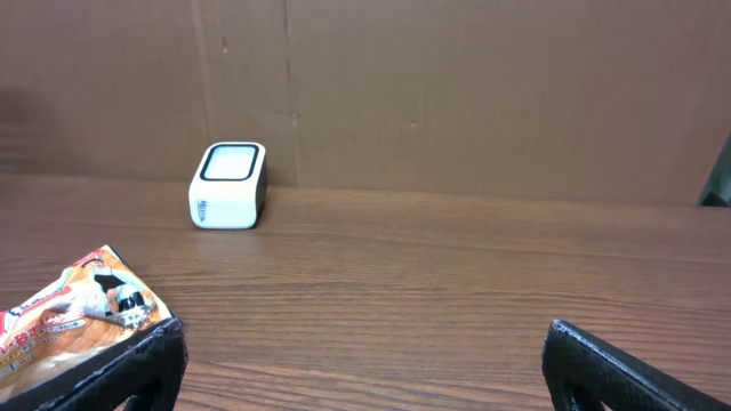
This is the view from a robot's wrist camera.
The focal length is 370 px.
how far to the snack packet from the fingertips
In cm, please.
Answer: ~30.0 cm
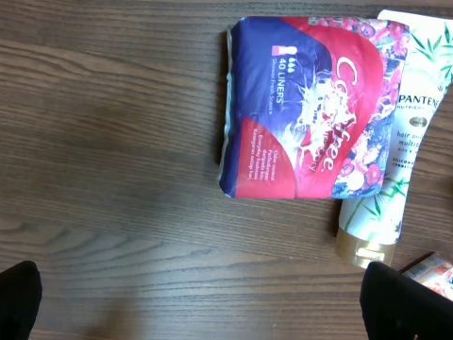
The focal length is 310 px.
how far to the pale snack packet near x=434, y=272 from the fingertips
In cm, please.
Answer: ~32.3 cm
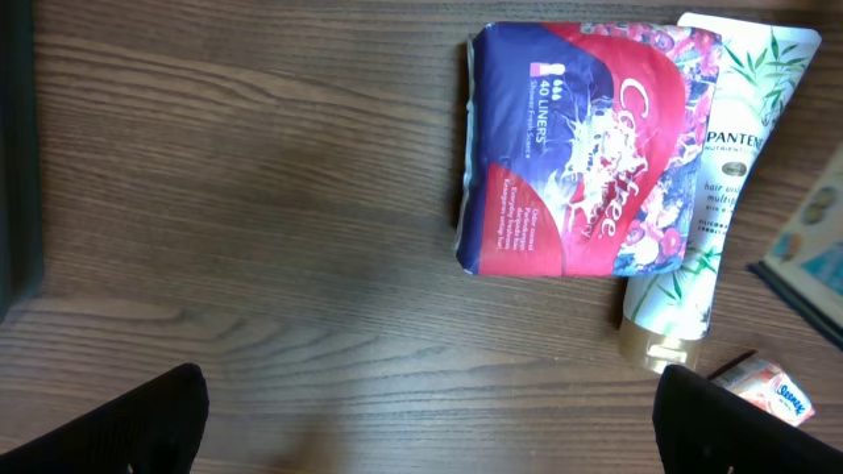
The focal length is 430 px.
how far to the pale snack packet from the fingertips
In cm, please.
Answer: ~32.2 cm
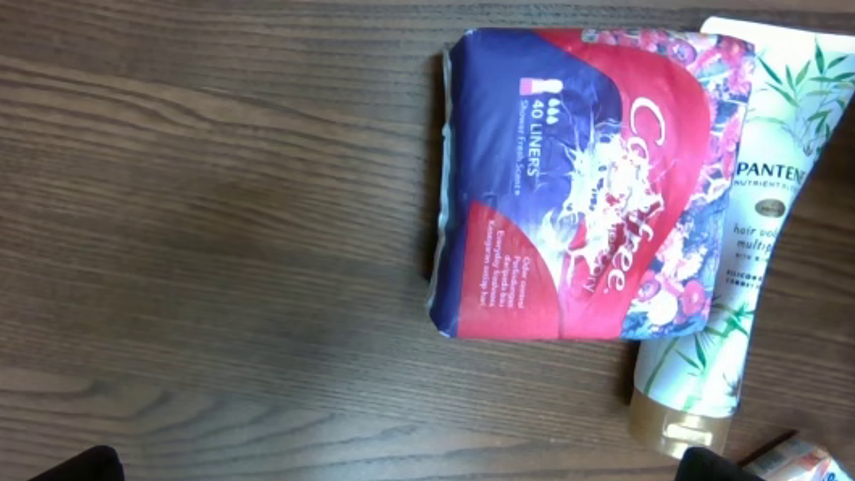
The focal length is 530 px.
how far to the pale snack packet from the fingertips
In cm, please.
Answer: ~32.2 cm
